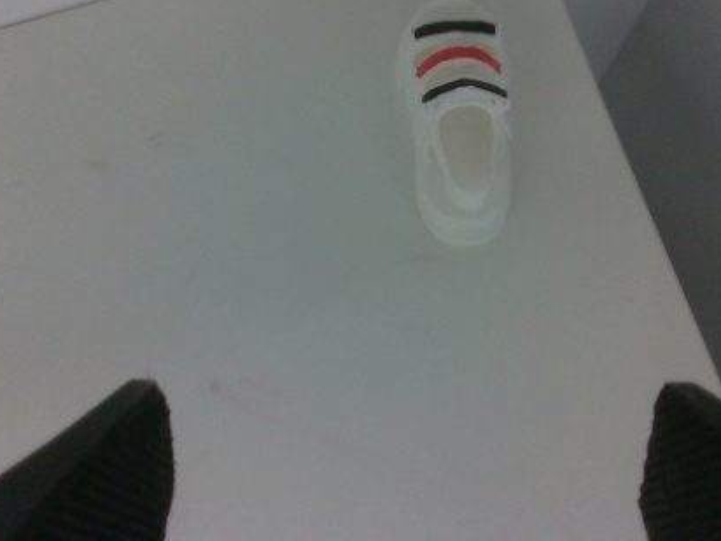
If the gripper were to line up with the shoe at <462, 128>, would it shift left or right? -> right
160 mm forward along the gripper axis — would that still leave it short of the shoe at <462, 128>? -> yes
